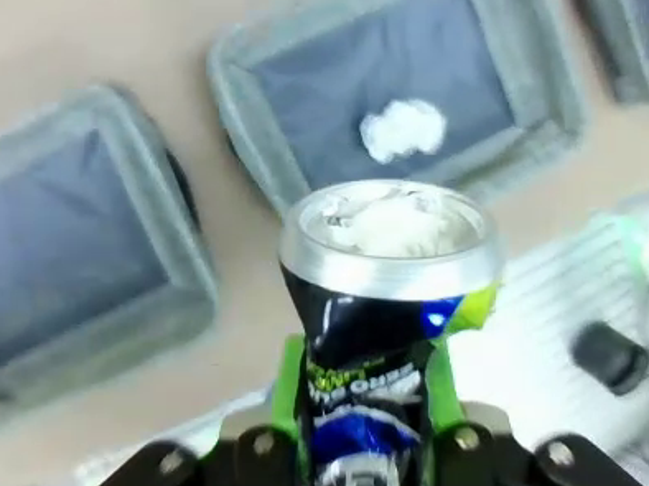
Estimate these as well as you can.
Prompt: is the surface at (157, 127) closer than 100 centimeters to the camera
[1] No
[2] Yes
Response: 2

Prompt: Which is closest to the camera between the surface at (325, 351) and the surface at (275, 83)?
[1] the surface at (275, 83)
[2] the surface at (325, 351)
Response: 2

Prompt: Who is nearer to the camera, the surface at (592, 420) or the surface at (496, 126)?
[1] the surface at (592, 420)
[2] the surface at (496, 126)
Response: 2

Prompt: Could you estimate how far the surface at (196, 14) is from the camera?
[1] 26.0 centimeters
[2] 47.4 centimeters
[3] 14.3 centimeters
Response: 2

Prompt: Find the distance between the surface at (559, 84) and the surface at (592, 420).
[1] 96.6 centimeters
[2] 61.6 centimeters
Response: 2

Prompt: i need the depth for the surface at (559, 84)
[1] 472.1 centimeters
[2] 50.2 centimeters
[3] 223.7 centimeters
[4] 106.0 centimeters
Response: 2

